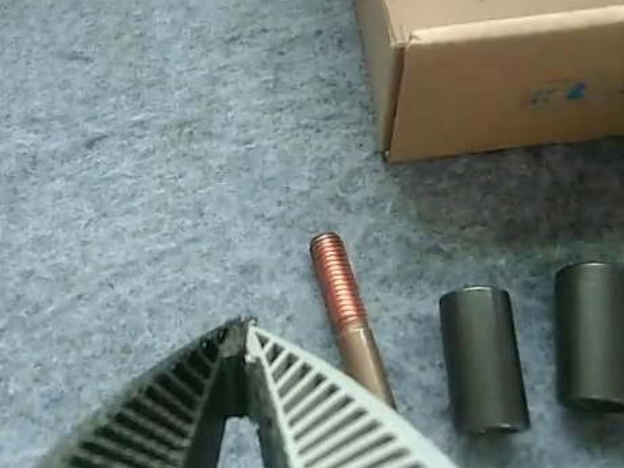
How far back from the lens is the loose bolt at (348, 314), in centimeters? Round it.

About 16 centimeters.

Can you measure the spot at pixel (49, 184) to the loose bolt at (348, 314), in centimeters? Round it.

About 10 centimeters.

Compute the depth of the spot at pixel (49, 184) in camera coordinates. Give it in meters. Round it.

About 0.19 meters.

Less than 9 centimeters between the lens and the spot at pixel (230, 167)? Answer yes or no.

No.

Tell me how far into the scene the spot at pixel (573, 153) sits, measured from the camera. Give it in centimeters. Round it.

About 19 centimeters.

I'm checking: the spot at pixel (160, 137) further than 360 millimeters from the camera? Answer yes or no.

No.

